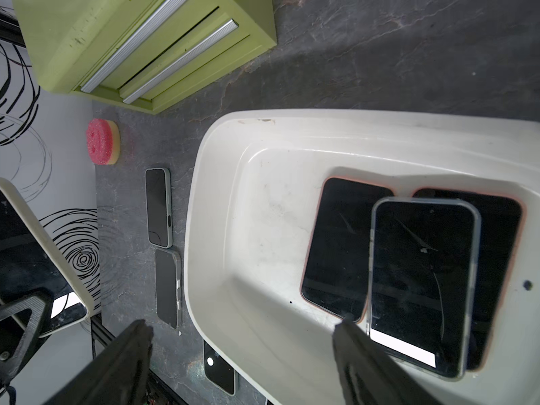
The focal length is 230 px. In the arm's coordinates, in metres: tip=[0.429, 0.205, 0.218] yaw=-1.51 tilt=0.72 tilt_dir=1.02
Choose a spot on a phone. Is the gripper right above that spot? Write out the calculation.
Phone: pixel (158, 176)
Where the gripper would land: (346, 240)
Gap right in the image ≈ -0.350 m
Gap up in the image ≈ 0.069 m
Image right, in the arm's axes = (cos(yaw), sin(yaw)) = (cos(-1.51), sin(-1.51)) = (0.061, -0.998)
Image up, in the arm's axes = (-sin(yaw), cos(yaw)) = (0.998, 0.061)
Move = gap right × image right + gap up × image up = -0.350 × (0.061, -0.998) + 0.069 × (0.998, 0.061) = (0.048, 0.354) m
Target = tip + move = (0.429, 0.205) + (0.048, 0.354) = (0.477, 0.559) m
Distance to move = √(0.048² + 0.354²) = 0.357 m
Lined up (within 0.02 m)? 0.357 ≥ 0.02, so no
